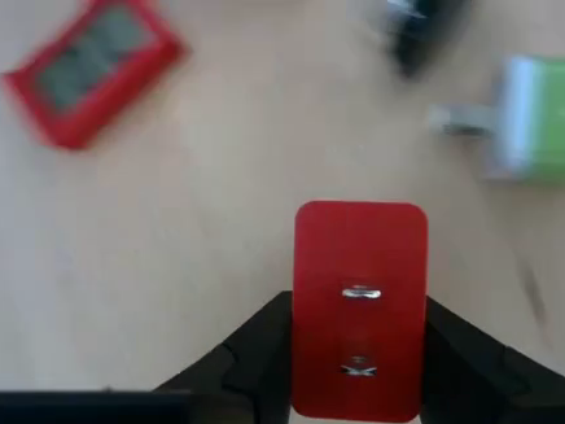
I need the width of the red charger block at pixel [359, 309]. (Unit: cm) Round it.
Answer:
About 3 centimetres
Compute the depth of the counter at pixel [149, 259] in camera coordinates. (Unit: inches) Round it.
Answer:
About 6 inches
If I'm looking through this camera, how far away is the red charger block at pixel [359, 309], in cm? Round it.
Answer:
About 8 centimetres
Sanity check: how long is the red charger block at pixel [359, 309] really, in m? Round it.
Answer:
About 0.04 metres
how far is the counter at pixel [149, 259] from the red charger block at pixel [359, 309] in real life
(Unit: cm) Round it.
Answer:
About 11 centimetres
